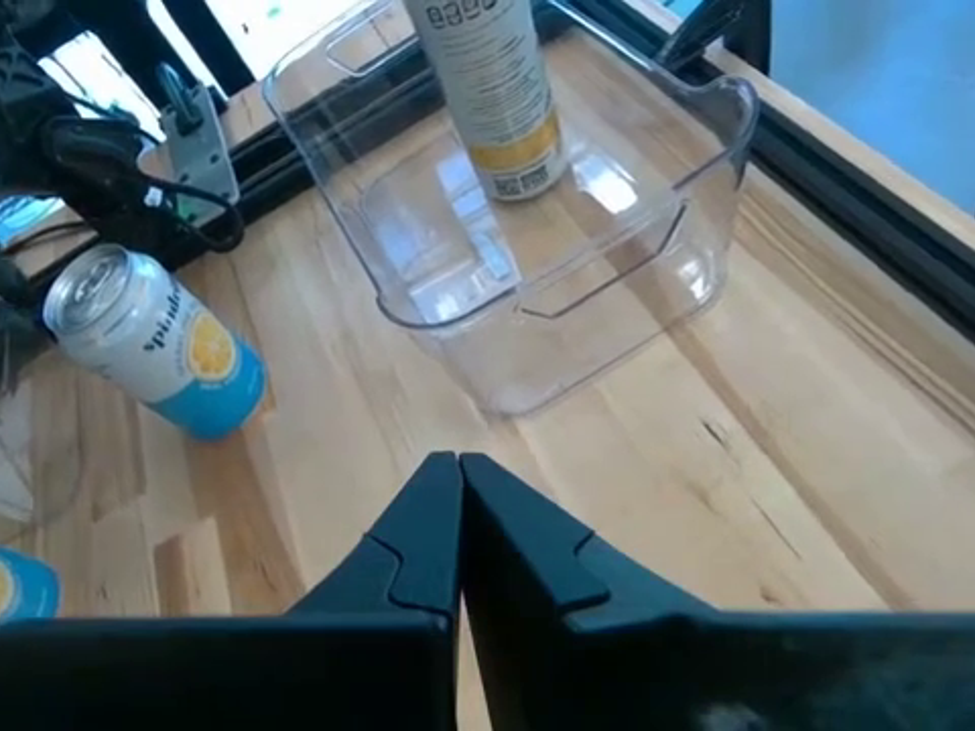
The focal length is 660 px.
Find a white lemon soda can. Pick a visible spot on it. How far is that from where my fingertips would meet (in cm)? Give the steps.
Where the fingertips would meet: at (468, 479), depth ≈ 10.9 cm
White lemon soda can: at (478, 33), depth ≈ 31.9 cm
Ahead = object depth − fingertip depth = 31.9 − 10.9 = 21.0 cm
Right of the fingertips ≈ 2.5 cm
Down from the fingertips ≈ -18.1 cm
Total distance = √(ahead² + right² + down²) = √(21.0² + 2.5² + (-18.1)²) = 27.8 cm
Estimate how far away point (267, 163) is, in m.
0.517
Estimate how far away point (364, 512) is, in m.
0.347
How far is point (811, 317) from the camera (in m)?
0.306
